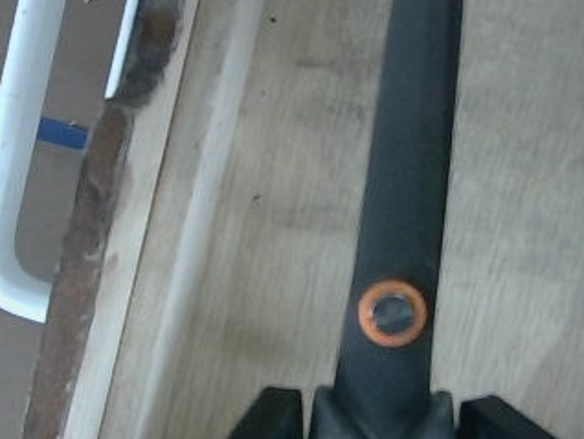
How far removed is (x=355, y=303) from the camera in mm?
133

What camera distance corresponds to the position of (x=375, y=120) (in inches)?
5.40

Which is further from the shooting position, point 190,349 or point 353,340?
point 190,349

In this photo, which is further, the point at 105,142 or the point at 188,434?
the point at 188,434

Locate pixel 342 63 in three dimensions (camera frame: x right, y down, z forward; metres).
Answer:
(0.014, -0.043, 0.231)

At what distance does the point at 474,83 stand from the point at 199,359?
0.108 m

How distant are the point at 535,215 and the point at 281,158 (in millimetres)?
72

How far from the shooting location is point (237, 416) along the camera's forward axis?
246 millimetres

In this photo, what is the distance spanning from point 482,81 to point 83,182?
11.0cm

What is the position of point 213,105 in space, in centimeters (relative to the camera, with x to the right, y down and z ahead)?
(-2.0, -2.9, 21.6)

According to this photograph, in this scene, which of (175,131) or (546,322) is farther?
(546,322)

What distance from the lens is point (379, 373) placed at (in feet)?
0.435

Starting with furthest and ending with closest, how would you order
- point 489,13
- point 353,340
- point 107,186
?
point 489,13, point 107,186, point 353,340

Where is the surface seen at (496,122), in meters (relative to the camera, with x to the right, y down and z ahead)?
(0.056, -0.027, 0.230)

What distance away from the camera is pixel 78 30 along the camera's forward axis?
35.3cm

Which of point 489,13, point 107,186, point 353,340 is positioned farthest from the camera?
point 489,13

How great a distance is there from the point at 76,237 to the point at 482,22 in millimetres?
120

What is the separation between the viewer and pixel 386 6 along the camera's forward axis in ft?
0.751

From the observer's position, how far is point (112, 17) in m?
0.353

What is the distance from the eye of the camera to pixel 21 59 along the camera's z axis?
0.706 ft

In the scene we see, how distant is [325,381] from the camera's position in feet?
0.804

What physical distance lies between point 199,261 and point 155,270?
2.3 cm

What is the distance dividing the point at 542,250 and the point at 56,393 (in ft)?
0.433
